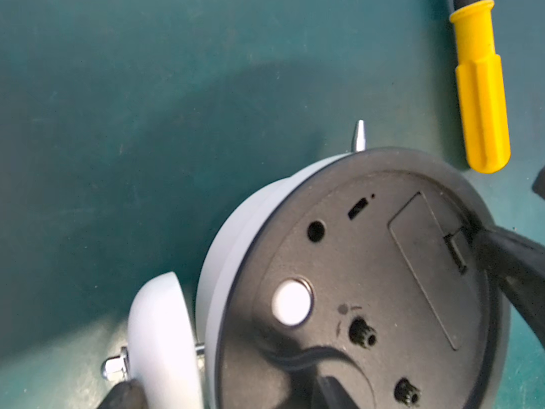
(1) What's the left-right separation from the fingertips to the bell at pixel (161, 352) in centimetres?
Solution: Left 1.9 centimeters
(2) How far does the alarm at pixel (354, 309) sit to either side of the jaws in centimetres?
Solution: Right 3.9 centimeters
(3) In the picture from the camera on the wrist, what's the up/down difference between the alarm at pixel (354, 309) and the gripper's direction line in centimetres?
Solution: Up 0.9 centimeters
